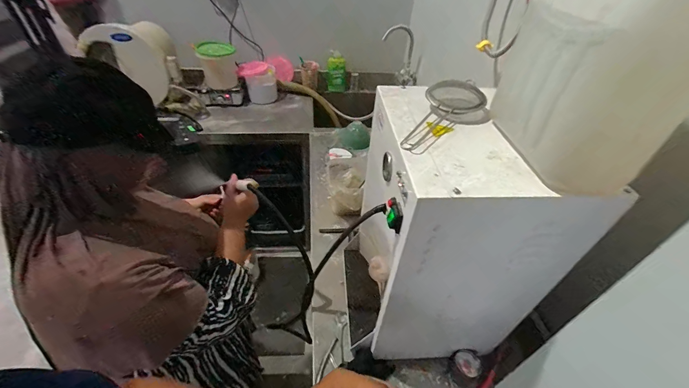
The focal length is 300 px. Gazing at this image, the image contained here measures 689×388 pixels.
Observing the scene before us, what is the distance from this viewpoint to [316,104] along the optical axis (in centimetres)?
160.7

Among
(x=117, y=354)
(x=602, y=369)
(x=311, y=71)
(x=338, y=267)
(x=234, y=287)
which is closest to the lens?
(x=602, y=369)

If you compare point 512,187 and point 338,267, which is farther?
point 338,267

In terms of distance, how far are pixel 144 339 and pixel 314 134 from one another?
39.58 inches

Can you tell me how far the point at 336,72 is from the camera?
160.0 cm

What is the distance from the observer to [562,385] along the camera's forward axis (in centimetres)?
44.3

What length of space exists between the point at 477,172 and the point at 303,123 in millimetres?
1173

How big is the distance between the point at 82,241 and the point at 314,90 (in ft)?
4.37

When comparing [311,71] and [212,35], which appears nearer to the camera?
[212,35]

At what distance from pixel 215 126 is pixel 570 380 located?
146.8 centimetres

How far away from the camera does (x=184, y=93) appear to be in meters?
1.32

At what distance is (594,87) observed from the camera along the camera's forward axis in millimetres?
291

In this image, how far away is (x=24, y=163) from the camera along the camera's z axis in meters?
0.51

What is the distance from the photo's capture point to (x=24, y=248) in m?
0.45

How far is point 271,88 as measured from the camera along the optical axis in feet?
4.99

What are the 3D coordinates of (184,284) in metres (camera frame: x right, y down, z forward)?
(-0.303, 0.171, 0.572)

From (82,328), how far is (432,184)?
567 mm

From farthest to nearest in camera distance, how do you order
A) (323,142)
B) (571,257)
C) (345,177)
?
(323,142)
(345,177)
(571,257)

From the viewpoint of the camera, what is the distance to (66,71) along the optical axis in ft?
1.88

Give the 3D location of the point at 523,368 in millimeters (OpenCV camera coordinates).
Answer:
(320, 313, 541)

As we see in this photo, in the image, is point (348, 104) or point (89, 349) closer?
point (89, 349)

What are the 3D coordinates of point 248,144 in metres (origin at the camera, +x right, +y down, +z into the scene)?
(-0.433, -0.223, 1.371)

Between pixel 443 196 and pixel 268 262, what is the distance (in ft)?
4.95
